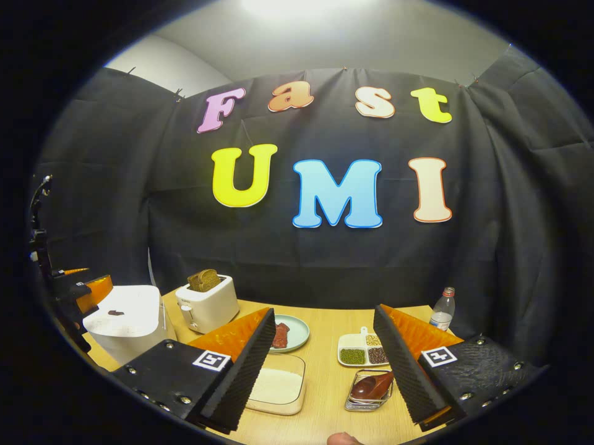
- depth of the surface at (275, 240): 79.5cm.
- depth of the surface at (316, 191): 75.9cm.
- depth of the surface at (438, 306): 35.0cm.
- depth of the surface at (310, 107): 77.9cm.
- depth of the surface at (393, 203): 69.3cm.
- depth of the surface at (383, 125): 70.8cm.
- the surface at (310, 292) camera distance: 75.8cm.
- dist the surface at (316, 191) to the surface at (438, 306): 61.1cm.
